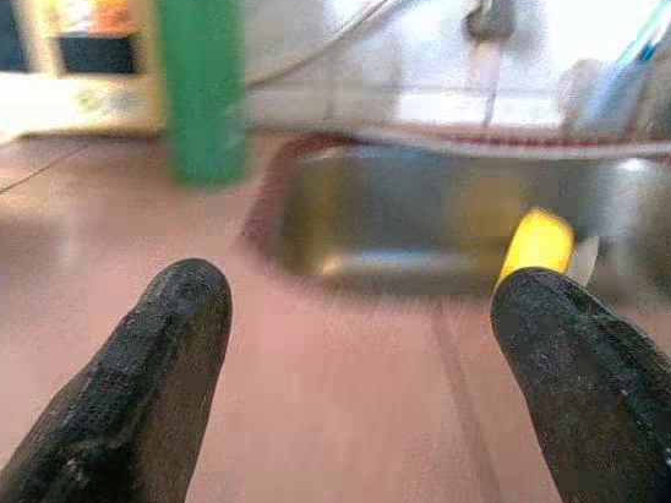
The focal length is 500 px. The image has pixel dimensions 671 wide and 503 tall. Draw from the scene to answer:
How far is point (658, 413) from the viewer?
6.1cm

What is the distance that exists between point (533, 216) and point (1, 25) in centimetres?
46.9

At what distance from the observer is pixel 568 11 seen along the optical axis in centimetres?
51.3

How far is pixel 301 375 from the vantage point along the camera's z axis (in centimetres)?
17.4

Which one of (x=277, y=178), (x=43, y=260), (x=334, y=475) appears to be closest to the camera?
(x=334, y=475)

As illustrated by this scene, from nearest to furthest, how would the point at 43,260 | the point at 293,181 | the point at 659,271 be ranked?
the point at 43,260 → the point at 293,181 → the point at 659,271

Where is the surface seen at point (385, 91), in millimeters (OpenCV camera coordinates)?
(55, -177, 544)

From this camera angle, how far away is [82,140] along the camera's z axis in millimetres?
408

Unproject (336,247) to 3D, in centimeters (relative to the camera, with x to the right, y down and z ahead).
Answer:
(0.1, -0.4, 50.6)

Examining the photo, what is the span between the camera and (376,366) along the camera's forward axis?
179mm

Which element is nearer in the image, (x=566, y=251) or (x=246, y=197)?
(x=246, y=197)

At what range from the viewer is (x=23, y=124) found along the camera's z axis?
1.284 ft

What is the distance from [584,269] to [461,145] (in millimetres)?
162

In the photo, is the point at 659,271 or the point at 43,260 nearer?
the point at 43,260

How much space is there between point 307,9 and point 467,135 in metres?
0.209

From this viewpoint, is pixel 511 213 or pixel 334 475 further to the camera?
pixel 511 213

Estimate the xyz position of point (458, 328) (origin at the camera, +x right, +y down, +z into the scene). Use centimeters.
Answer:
(5.0, 3.1, 20.0)

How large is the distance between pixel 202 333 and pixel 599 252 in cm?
54.1

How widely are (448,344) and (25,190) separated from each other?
30.5 centimetres

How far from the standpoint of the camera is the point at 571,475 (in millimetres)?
77

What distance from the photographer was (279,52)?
0.522 meters

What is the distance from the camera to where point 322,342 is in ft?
0.626

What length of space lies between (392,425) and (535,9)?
50.6 cm
